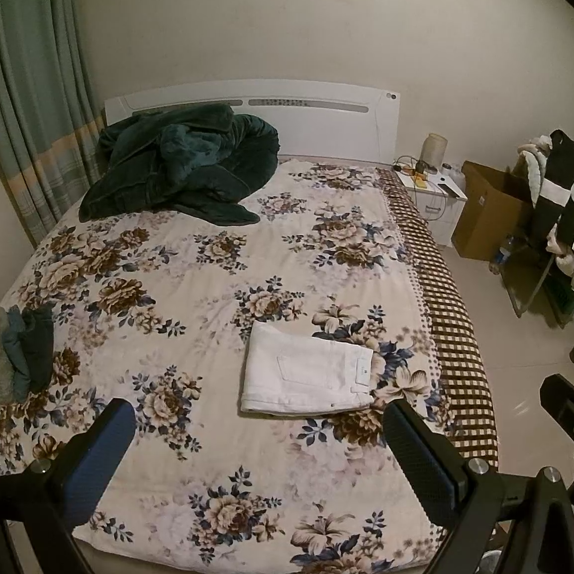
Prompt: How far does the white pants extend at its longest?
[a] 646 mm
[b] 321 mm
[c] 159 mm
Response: b

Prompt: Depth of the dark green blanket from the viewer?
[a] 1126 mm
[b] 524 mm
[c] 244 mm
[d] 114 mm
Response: a

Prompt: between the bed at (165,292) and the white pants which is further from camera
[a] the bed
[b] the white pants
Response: a

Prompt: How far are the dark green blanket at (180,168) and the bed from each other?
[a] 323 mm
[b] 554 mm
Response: b

